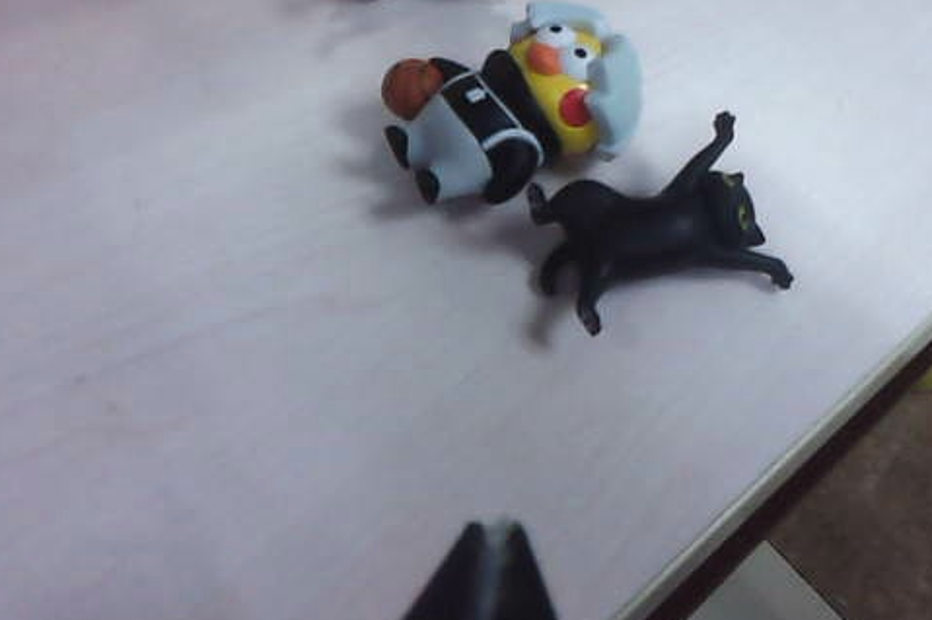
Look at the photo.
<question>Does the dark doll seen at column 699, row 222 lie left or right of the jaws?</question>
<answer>right</answer>
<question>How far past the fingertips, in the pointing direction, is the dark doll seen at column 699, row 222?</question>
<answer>10.5 cm</answer>
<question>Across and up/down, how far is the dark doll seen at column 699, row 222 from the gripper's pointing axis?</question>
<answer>right 3.4 cm; down 2.0 cm</answer>
